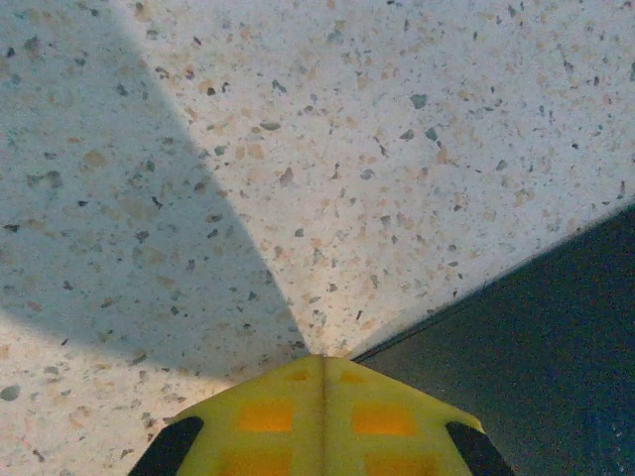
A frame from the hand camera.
Prompt: depth of the point at <280, 310>
Response: 9.0 centimetres

Prompt: depth of the point at <334, 71>
Response: 8.8 centimetres

Prompt: depth of the point at <205, 206>
Response: 8.4 centimetres

Prompt: depth of the point at <552, 207>
Response: 10.9 centimetres

Prompt: depth of the point at <446, 241>
Response: 10.1 centimetres

Prompt: depth of the point at <122, 15>
Response: 7.6 centimetres

